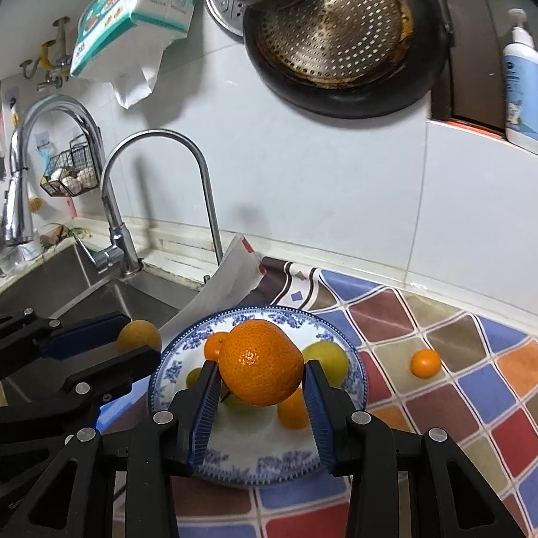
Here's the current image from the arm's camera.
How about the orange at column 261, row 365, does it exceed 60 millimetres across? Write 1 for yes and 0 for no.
0

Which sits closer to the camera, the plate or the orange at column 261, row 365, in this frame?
The orange

